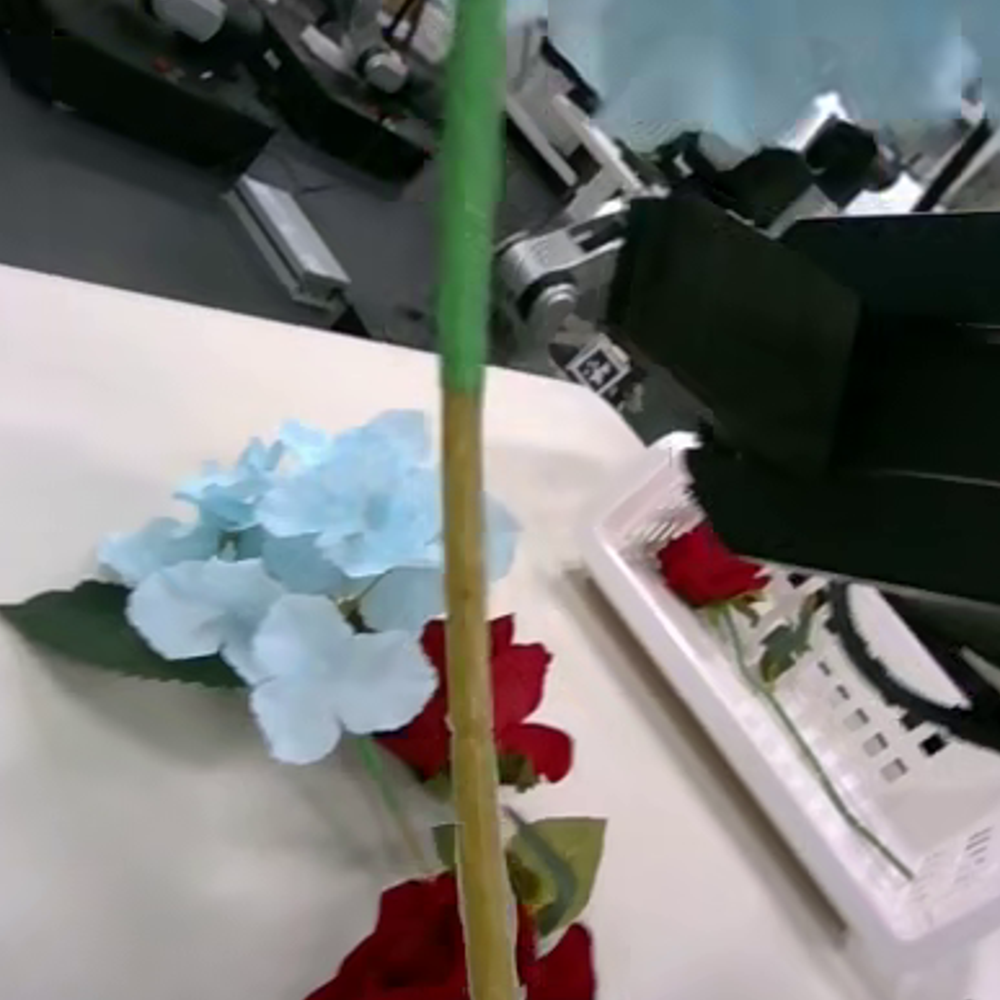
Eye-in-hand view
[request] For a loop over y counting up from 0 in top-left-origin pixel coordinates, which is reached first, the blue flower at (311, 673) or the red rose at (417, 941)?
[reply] the blue flower
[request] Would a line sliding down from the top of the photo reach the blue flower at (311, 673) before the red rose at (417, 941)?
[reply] yes
